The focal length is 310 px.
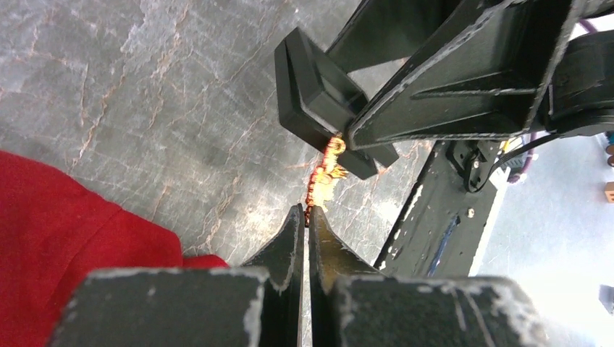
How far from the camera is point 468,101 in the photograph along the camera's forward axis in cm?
14.4

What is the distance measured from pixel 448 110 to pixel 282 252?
10.7cm

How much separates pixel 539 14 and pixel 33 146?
239 mm

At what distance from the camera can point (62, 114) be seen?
17.0 centimetres

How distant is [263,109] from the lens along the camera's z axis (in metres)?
0.235

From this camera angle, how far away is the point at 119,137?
18.3 cm

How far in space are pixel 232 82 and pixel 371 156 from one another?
0.389 feet

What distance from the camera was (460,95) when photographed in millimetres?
137

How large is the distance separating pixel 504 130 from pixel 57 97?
23.1 cm

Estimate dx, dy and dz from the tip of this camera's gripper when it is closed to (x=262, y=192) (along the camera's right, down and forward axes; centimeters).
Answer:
(-3.4, -0.5, 7.8)

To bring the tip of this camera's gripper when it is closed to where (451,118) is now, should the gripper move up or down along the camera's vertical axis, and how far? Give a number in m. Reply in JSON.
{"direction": "up", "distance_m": 0.046}

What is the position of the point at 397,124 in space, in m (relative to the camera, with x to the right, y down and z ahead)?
(0.041, -0.024, 0.148)

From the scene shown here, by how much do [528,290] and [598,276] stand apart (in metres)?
0.247

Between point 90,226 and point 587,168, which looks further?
point 587,168

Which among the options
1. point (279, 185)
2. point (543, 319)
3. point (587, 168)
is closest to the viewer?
point (279, 185)

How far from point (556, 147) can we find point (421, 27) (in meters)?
0.453

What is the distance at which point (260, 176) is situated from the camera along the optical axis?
228 millimetres

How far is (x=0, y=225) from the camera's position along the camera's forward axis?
4.60 inches

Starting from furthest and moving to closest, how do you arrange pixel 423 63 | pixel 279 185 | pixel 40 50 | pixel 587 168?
pixel 587 168 > pixel 279 185 > pixel 40 50 > pixel 423 63

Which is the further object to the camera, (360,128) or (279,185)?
(279,185)

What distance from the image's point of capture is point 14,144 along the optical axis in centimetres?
15.8

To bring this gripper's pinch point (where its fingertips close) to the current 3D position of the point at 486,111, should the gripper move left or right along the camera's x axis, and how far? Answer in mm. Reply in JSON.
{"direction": "right", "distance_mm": 86}

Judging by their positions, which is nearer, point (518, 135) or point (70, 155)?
point (518, 135)

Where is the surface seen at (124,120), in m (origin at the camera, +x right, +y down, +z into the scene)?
(-0.112, -0.032, 0.186)

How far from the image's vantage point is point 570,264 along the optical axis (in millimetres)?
483

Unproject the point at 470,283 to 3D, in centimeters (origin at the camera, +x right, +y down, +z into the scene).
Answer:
(1.7, 1.2, 3.3)

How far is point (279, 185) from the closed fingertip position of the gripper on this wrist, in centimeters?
9.0
